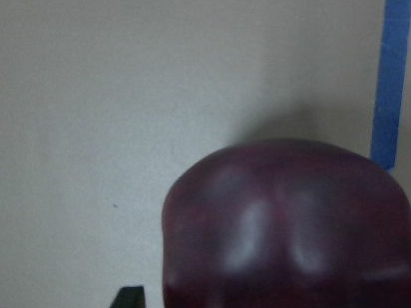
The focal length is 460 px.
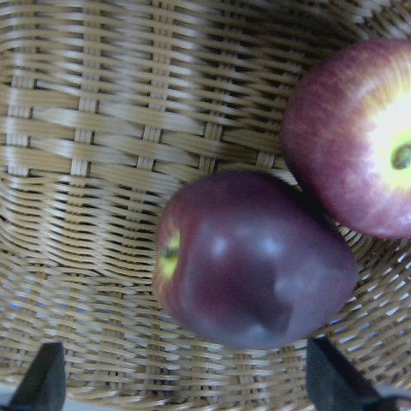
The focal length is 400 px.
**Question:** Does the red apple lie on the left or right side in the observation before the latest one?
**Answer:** right

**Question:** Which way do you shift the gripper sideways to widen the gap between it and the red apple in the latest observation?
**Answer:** left

